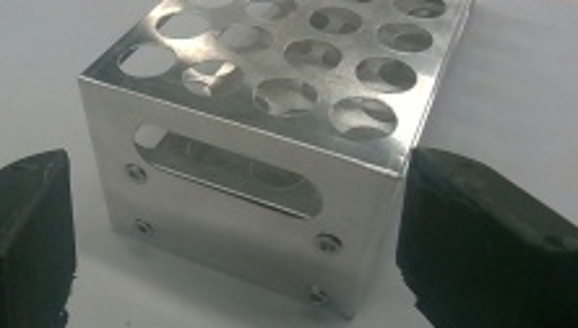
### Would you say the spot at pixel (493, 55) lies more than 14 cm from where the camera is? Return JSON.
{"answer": true}

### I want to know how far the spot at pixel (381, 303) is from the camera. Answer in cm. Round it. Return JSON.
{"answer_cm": 21}

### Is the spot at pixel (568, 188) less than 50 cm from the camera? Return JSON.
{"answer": true}

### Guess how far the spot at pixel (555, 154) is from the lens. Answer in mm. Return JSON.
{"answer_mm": 275}

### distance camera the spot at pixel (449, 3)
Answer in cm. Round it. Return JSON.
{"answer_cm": 21}

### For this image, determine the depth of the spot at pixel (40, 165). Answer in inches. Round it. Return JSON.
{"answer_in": 3}

